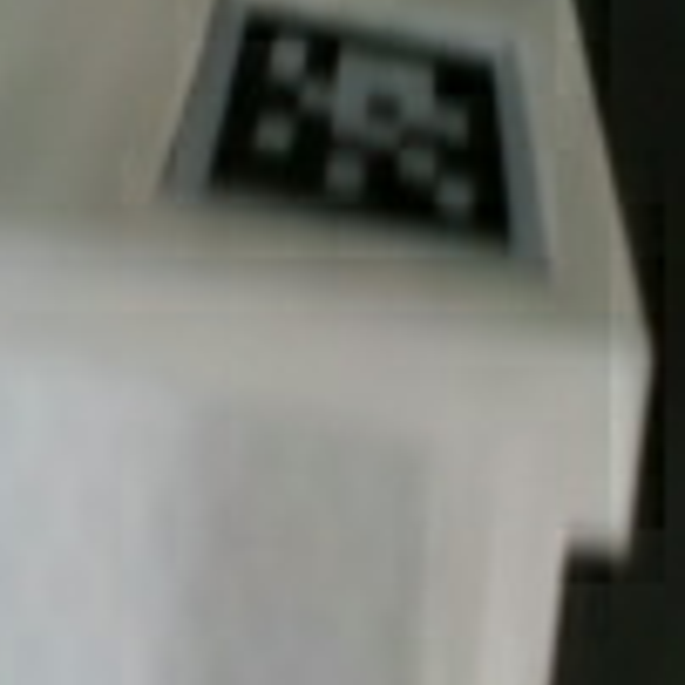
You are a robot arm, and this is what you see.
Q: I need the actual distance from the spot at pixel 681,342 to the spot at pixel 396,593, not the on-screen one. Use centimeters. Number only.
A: 3.5
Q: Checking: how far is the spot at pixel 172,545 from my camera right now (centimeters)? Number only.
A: 11.8
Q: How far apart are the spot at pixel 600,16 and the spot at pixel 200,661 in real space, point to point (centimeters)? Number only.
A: 5.9
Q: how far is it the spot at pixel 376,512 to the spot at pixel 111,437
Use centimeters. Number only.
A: 2.8
